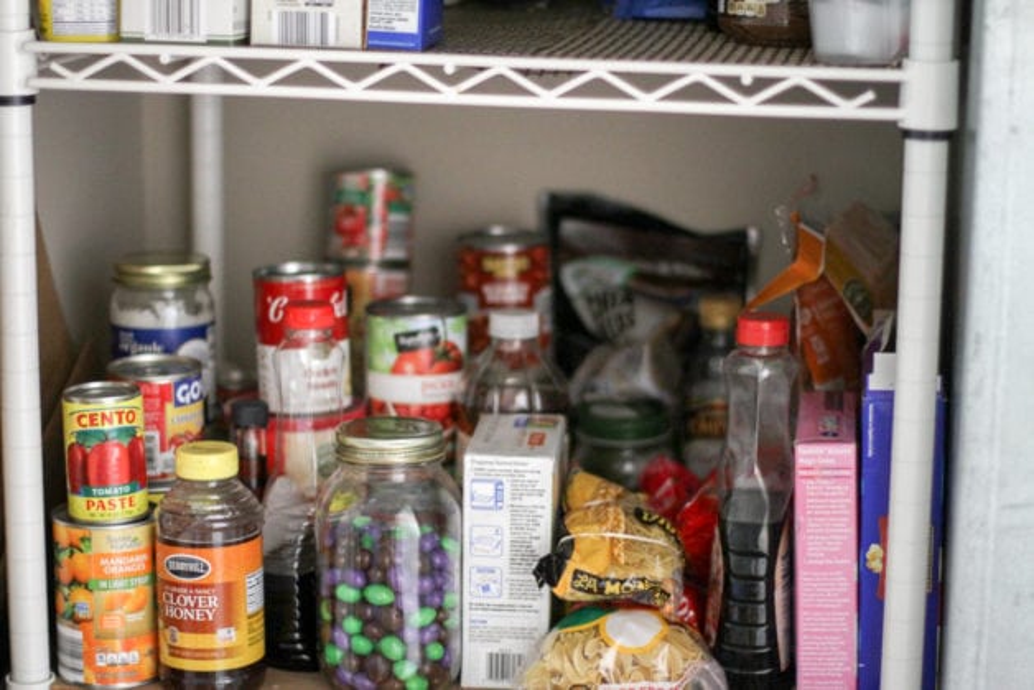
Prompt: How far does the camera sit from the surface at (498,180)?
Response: 2.17 meters

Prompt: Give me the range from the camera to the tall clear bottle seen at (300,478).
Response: 1.88 meters

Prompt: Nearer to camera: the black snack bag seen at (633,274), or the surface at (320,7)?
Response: the surface at (320,7)

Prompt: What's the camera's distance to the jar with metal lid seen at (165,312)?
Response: 1.95 meters

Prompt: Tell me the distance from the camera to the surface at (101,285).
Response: 2.12 meters

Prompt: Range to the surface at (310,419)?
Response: 1.89 meters

